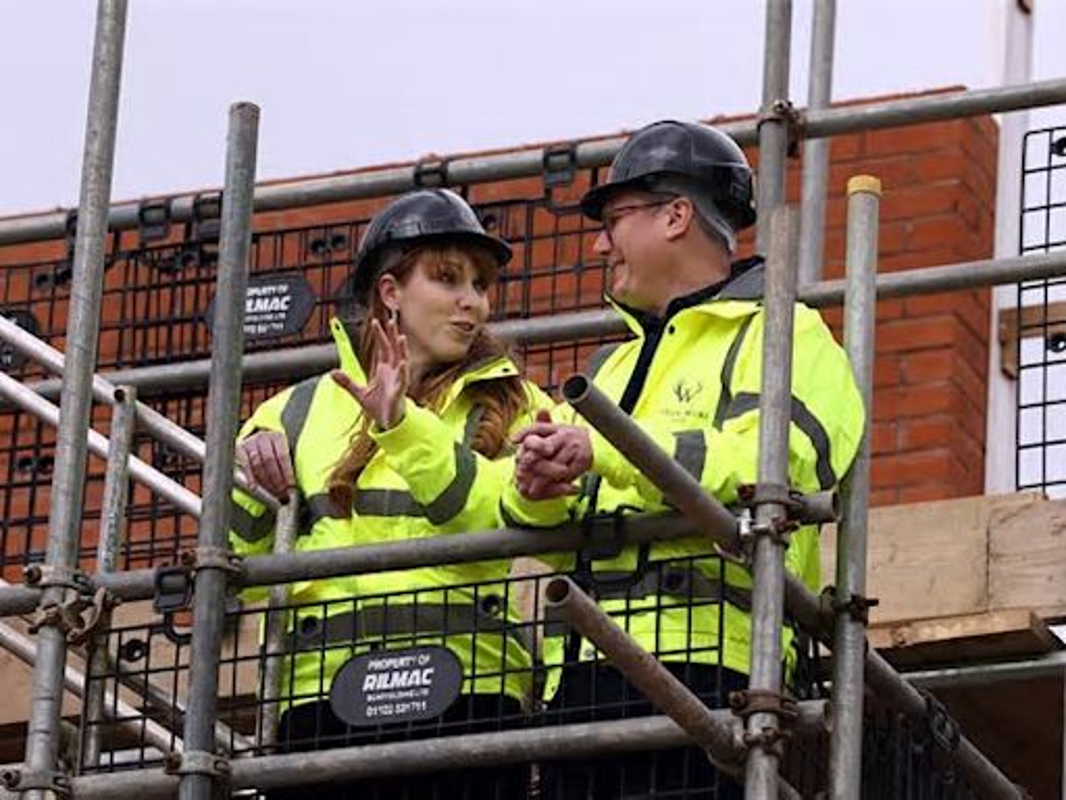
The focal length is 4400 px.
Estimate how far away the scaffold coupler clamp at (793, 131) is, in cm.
1072.7
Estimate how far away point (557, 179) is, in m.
11.094
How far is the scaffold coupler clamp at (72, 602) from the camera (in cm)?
940.6
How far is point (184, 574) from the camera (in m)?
9.273
